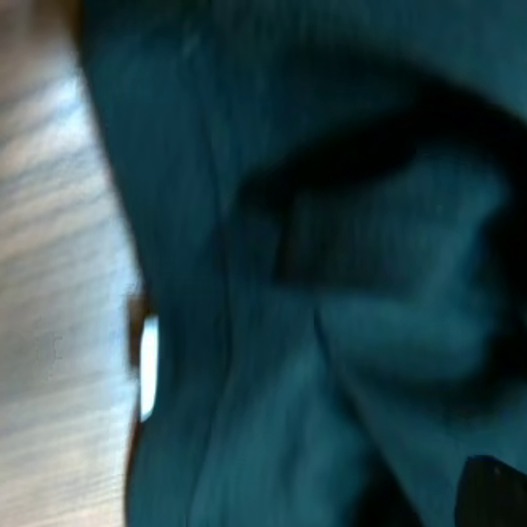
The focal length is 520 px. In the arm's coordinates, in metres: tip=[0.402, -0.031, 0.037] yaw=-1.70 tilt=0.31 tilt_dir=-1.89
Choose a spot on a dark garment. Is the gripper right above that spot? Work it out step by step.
Dark garment: at (420, 170)
Where the gripper would land: (159, 346)
Offset right in the picture ≈ 0.051 m
Offset up in the picture ≈ 0.046 m
Picture right, in the arm's axes = (cos(yaw), sin(yaw)) = (cos(-1.70), sin(-1.70)) = (-0.129, -0.992)
Picture up, in the arm's axes = (-sin(yaw), cos(yaw)) = (0.992, -0.129)
Move = offset right × picture right + offset up × picture up = 0.051 × (-0.129, -0.992) + 0.046 × (0.992, -0.129) = (0.039, -0.057) m
Goal = tip + move = (0.402, -0.031) + (0.039, -0.057) = (0.441, -0.088) m
Distance to move = √(0.039² + (-0.057)²) = 0.069 m
Lined up (within 0.02 m)? 0.069 ≥ 0.02, so no
